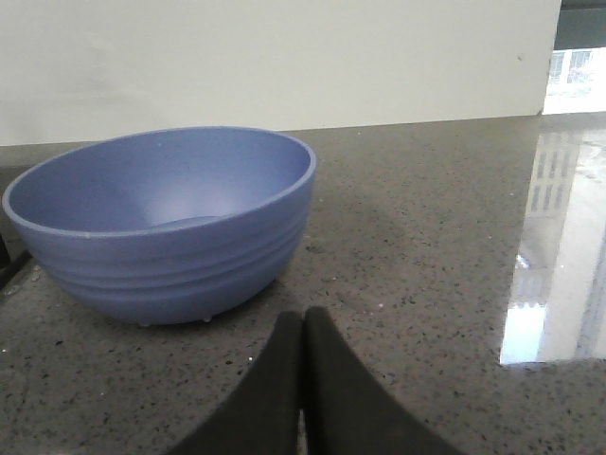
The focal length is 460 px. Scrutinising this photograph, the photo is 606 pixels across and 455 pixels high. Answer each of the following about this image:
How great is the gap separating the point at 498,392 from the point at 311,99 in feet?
1.406

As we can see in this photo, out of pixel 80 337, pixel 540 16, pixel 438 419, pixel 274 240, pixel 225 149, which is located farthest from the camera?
pixel 540 16

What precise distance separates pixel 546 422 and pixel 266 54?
0.462 m

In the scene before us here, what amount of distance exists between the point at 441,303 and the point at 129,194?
0.202 metres

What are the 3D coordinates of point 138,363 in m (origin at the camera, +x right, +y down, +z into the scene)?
(-0.078, 0.067, 0.216)

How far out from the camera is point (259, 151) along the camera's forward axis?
0.293 metres

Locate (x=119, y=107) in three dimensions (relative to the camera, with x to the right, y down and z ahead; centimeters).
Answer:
(-22.1, -13.0, 55.1)

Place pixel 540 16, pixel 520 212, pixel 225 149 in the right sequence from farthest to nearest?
pixel 540 16 > pixel 520 212 > pixel 225 149

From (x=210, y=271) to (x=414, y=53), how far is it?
438 mm

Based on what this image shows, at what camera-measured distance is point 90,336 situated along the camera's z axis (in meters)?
0.235

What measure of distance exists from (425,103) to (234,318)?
418 mm

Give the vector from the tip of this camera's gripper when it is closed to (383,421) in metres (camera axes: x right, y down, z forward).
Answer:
(0.011, -0.002, -0.049)

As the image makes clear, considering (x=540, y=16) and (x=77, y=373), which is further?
(x=540, y=16)

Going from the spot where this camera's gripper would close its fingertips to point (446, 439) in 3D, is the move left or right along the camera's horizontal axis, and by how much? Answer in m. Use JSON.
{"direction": "right", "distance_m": 0.051}

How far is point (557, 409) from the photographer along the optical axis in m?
0.183

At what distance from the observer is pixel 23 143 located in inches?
22.26

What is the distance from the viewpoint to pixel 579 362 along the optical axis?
20.5cm

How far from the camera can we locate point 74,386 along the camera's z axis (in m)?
0.206

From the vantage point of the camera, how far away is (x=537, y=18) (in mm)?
527

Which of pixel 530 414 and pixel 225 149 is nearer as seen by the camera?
pixel 530 414

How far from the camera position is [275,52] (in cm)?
53.1

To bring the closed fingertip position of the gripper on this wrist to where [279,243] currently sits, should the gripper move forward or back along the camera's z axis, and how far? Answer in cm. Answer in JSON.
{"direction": "forward", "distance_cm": 9.4}

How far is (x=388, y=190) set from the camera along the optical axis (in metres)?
0.387

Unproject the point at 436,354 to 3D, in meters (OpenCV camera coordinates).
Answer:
(0.059, 0.062, 0.212)

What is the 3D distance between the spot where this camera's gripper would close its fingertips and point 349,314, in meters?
0.126

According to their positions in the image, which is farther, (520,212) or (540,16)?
(540,16)

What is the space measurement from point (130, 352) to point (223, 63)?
394 mm
